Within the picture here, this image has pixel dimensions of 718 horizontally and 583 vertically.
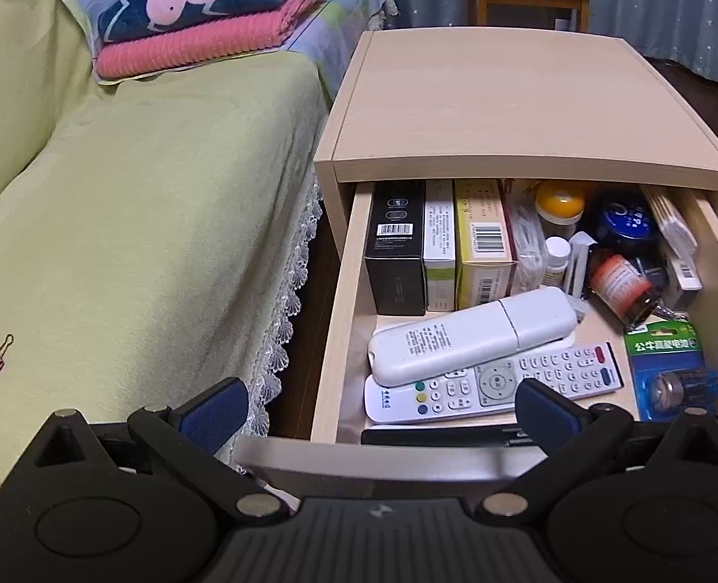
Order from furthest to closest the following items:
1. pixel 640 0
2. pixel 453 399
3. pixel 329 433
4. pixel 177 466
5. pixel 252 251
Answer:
1. pixel 640 0
2. pixel 252 251
3. pixel 453 399
4. pixel 329 433
5. pixel 177 466

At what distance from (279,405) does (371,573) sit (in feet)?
2.133

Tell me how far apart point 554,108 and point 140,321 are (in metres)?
0.435

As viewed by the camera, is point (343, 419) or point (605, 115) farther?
point (605, 115)

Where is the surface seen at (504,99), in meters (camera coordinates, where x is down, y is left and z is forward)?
(-0.184, -0.136, 0.355)

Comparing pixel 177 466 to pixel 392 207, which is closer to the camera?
pixel 177 466

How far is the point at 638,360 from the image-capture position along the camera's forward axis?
0.306 m

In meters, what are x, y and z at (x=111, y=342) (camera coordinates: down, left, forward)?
(0.047, 0.230, 0.341)

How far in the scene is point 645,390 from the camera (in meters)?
0.289

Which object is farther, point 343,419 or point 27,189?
point 27,189

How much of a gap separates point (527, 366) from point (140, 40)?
36.05 inches

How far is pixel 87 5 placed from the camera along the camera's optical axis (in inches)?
25.14

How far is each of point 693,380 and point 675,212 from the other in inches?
5.89

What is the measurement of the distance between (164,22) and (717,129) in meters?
1.751

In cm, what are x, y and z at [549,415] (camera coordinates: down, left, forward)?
(3.5, -5.2, 10.5)

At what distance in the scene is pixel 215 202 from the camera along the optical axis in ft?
1.497

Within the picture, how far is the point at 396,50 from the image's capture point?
1.495 ft

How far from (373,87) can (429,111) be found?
0.266ft

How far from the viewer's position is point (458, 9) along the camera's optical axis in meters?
1.328

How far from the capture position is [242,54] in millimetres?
705

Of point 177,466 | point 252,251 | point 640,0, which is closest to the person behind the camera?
point 177,466

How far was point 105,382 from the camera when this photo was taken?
0.319 metres

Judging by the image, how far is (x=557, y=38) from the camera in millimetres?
451
